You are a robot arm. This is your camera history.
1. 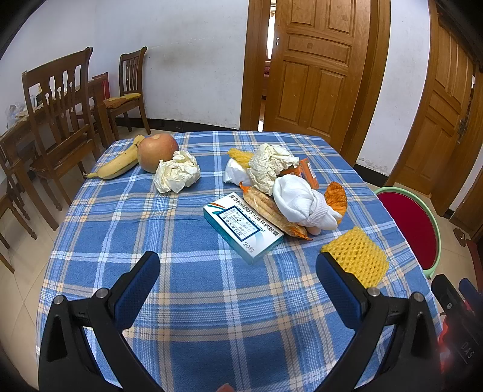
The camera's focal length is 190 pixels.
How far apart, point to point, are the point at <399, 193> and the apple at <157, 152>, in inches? 21.6 in
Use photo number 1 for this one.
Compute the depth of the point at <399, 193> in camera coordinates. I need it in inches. 13.6 in
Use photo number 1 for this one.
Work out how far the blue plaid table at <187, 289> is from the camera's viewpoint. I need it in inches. 6.5 in
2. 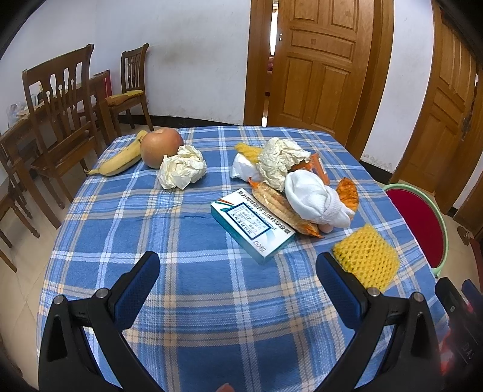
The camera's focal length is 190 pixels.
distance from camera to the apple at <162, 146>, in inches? 9.8 in
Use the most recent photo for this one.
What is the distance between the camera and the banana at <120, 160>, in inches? 10.3 in
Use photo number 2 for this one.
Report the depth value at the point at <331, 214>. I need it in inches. 6.5 in
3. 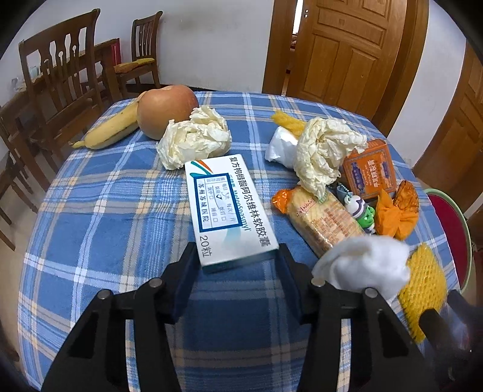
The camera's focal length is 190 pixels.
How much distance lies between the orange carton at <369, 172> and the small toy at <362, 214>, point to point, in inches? 1.5 in
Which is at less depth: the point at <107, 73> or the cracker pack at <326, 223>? the cracker pack at <326, 223>
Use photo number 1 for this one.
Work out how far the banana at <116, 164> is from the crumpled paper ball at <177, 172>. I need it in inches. 5.1 in
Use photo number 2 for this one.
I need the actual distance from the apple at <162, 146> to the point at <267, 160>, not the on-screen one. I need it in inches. 6.2 in
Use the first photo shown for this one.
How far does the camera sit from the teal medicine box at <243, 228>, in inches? 8.0 in
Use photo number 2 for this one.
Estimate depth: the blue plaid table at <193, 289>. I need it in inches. 6.2 in
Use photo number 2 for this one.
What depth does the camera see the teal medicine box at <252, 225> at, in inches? 7.6 in
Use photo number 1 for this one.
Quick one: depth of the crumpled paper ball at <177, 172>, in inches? 9.7 in
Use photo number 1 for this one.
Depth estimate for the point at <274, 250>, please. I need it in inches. 8.1 in
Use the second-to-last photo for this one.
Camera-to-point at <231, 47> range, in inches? 39.5 in
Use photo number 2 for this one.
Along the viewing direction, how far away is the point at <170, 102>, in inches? 59.0 in
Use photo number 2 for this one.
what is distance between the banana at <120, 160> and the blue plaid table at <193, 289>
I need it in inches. 9.5 in
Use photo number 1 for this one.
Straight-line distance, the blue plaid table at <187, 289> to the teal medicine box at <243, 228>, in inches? 3.5 in
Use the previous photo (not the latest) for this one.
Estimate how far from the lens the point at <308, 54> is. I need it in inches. 42.7 in
